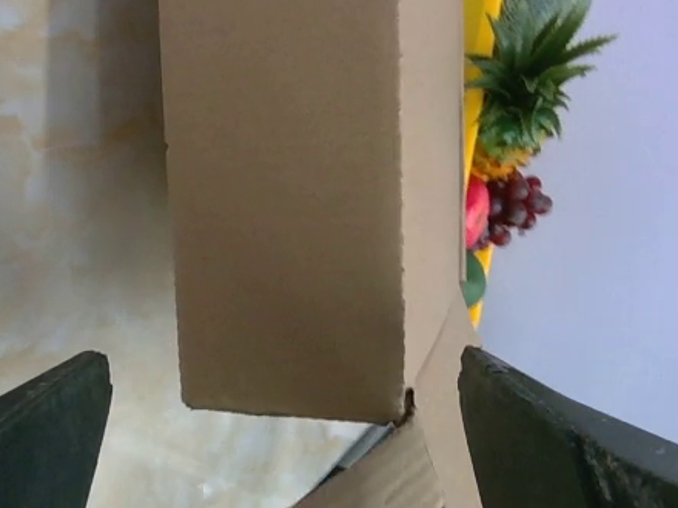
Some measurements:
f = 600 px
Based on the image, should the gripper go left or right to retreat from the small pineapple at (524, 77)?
left
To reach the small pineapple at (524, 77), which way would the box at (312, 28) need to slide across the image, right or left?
right
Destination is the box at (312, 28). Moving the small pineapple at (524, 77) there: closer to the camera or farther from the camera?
closer
